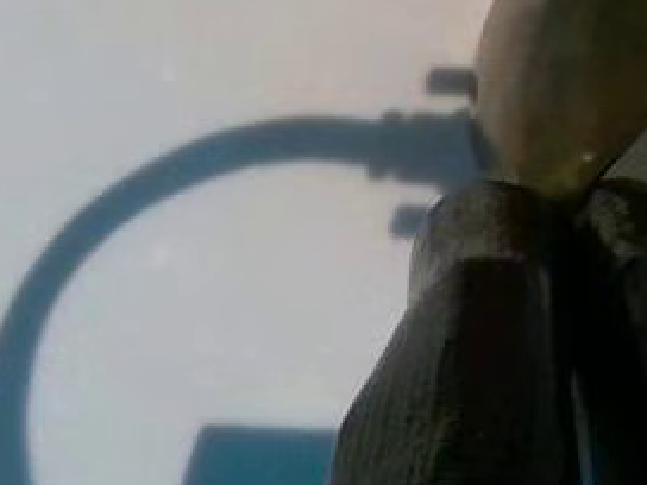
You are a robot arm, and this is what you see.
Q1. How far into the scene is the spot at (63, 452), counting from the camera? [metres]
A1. 0.114 m from the camera.

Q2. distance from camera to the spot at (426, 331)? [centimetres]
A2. 7.5 cm, roughly.

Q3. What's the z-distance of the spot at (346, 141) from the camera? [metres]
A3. About 0.123 m from the camera.

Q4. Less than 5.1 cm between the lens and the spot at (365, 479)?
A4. No

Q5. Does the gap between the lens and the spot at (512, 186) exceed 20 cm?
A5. No

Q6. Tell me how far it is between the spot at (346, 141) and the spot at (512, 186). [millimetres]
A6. Straight line: 29 mm.

